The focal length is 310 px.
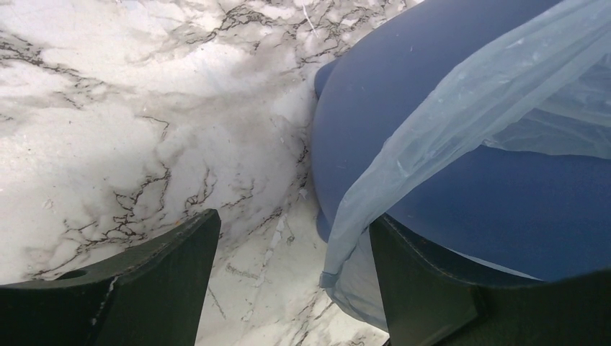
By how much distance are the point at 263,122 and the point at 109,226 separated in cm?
11.2

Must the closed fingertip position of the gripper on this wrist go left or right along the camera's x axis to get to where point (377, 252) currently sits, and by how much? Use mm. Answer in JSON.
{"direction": "right", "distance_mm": 37}

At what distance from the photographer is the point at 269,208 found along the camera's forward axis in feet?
0.727

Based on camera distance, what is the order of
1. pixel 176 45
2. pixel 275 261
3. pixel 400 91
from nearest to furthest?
pixel 400 91, pixel 176 45, pixel 275 261

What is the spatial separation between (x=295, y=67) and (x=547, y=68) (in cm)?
17.2

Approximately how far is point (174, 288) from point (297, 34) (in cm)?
20.4

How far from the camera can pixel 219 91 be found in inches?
7.81

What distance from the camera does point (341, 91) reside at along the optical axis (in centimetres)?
17.8

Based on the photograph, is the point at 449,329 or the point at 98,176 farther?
the point at 98,176

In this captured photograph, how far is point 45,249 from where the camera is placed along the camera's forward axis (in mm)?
145

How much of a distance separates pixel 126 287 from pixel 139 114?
12.6cm

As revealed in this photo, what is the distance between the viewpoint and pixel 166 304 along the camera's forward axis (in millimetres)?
93

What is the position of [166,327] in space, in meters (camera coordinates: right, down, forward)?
(-0.043, 0.045, 0.092)

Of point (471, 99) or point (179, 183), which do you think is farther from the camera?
point (179, 183)

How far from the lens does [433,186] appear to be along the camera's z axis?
0.412 feet

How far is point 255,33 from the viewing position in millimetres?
215

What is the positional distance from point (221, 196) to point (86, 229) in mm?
73

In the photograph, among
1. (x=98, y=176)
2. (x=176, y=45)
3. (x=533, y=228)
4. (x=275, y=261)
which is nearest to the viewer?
(x=533, y=228)

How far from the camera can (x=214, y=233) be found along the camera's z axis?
0.142 metres

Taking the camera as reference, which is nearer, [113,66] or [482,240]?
[482,240]

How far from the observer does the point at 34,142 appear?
0.143m

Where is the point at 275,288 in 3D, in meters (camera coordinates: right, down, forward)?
(-0.024, 0.081, 0.225)

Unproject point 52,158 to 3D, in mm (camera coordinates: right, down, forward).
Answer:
(-122, -9, 147)

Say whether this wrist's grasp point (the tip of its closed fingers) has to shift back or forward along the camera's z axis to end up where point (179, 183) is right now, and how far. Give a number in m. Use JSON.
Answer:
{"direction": "forward", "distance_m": 0.034}

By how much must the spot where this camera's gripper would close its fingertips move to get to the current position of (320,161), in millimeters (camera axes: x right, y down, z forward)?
(15, -28, 46)

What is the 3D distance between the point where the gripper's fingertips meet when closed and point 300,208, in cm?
9.0

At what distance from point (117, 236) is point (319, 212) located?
0.459 feet
